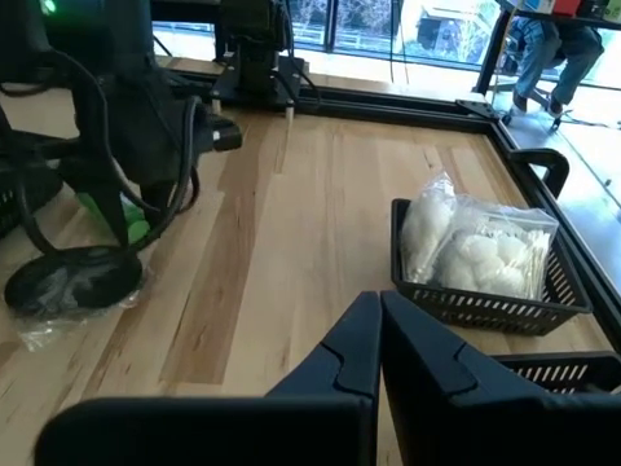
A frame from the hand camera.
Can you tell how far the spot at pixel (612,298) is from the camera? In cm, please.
36.1 cm or so.
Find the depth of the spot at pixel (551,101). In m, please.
Roughly 2.823 m from the viewpoint.
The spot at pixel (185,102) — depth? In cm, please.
That's 30.0 cm.
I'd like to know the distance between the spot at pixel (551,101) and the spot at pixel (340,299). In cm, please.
Just about 313.5 cm.
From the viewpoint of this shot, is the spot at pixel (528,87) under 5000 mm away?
yes
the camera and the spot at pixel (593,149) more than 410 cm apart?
no
